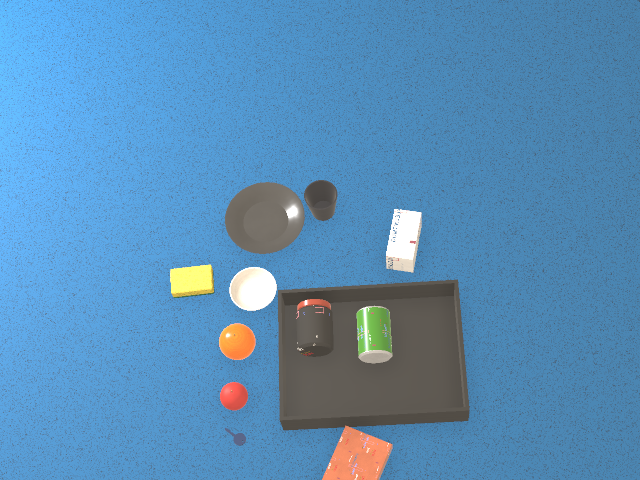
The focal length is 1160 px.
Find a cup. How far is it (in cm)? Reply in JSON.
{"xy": [321, 199], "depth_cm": 274.8}
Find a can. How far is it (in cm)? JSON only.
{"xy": [374, 334], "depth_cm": 251.7}
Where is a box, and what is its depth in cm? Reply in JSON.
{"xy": [403, 240], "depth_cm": 261.6}
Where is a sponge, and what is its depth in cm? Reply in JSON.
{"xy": [192, 281], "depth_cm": 265.8}
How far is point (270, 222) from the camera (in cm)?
273.8
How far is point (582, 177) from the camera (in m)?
2.73
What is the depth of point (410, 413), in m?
2.44
